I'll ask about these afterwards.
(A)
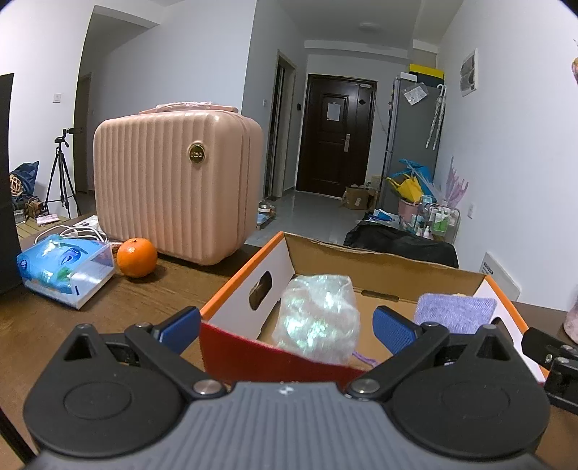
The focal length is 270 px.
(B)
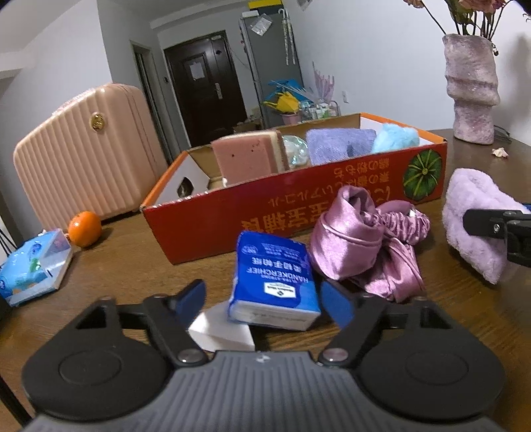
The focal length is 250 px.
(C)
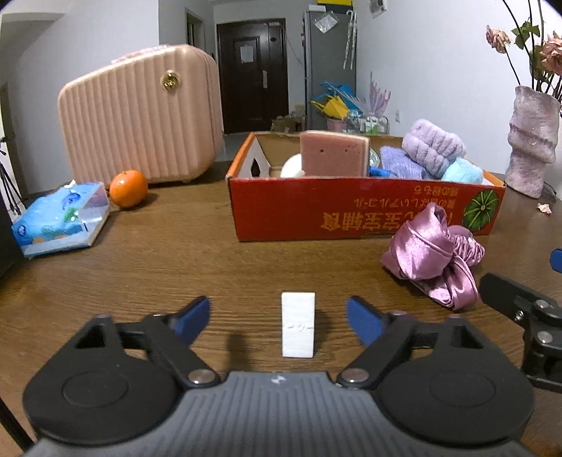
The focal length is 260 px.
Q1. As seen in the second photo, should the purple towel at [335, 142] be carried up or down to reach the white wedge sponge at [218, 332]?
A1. down

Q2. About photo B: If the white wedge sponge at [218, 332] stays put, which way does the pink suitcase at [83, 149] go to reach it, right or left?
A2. right

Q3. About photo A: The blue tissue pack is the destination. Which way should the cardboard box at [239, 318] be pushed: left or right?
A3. left

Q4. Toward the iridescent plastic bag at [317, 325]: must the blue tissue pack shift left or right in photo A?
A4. right

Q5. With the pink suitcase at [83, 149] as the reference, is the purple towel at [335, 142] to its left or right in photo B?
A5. right

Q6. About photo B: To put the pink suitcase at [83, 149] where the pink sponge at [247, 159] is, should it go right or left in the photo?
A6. right

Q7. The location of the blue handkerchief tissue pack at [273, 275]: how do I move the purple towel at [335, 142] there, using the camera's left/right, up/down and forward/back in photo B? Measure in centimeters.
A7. left by 7.5 cm / down by 12.4 cm / back by 11.1 cm

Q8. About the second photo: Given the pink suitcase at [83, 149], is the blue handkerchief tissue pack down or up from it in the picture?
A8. down

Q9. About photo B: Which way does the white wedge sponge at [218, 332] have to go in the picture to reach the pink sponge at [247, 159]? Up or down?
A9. up

